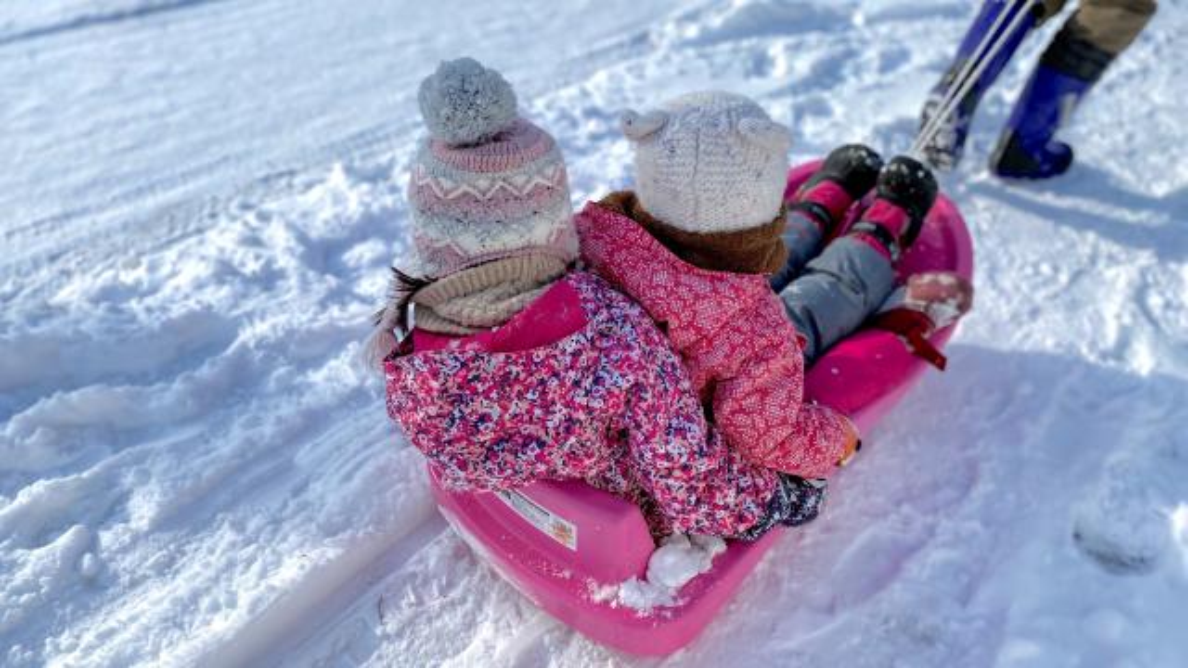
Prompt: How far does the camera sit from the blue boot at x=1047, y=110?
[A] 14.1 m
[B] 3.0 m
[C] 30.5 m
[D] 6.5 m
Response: [B]

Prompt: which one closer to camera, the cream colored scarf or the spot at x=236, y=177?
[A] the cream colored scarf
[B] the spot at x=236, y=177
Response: [A]

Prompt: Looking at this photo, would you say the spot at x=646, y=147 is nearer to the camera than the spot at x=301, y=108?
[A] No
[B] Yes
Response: [B]

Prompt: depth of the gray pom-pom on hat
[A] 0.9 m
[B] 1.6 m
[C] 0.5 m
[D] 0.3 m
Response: [B]

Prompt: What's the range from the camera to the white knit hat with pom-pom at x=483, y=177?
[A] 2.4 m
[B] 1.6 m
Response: [B]

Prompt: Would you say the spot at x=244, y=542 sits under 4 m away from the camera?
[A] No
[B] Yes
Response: [B]

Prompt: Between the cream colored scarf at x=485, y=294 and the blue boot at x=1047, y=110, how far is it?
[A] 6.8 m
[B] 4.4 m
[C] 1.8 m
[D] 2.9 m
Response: [C]

